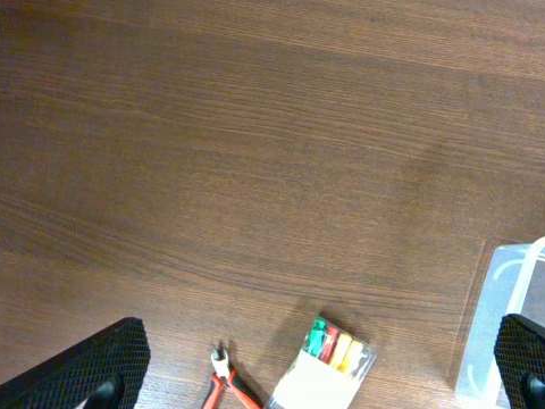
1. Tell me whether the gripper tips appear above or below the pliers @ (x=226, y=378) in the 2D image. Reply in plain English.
In the 2D image, the gripper tips are above the pliers @ (x=226, y=378).
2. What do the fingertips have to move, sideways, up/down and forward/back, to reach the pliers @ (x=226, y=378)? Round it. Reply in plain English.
Move the gripper 4 inches to the left, 10 inches down and 7 inches forward.
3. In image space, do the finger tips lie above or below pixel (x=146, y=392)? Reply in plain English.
The finger tips appear above pixel (x=146, y=392) in the camera image.
